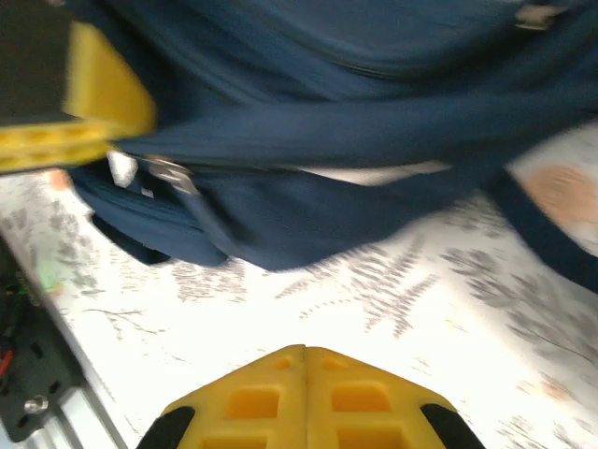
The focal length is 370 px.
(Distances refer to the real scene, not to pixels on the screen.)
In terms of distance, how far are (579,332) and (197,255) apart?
0.692ft

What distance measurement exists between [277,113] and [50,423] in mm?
309

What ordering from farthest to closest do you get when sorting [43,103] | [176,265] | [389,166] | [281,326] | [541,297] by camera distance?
[176,265], [281,326], [541,297], [389,166], [43,103]

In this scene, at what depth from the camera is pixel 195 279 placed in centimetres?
27.4

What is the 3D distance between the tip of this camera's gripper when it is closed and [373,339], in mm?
148

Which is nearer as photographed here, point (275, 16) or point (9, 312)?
point (275, 16)

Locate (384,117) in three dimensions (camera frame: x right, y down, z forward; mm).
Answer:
(29, -38, 129)

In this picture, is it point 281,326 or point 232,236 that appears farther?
point 281,326

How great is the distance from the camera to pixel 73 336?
292mm

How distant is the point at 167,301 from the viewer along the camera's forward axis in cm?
27.6

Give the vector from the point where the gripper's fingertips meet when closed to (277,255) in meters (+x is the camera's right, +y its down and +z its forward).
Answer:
(-0.012, -0.021, 0.073)

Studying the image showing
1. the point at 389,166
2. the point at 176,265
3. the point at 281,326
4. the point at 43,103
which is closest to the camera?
the point at 43,103

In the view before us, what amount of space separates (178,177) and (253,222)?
0.115 feet

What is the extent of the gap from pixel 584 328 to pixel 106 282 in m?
0.331

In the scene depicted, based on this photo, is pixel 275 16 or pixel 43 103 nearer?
pixel 43 103

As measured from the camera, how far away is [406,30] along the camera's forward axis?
0.441 ft

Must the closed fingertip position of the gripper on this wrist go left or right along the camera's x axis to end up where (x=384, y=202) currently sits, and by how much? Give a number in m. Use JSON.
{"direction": "right", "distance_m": 0.036}

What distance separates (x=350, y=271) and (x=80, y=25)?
0.190 m

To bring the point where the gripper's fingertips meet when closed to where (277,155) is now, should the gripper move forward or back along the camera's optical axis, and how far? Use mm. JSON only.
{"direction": "forward", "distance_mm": 39}

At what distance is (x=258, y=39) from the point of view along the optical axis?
0.153m

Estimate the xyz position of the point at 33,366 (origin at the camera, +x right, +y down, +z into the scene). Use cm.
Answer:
(-21.4, 11.3, 28.7)

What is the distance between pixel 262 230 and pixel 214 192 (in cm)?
2.7

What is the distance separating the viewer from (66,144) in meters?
0.133

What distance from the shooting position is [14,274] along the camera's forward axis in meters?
0.318

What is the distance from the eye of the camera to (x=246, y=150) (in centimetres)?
13.1

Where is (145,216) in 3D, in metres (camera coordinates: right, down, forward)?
(-0.069, -0.003, 0.161)

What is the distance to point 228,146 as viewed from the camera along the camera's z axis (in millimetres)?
132
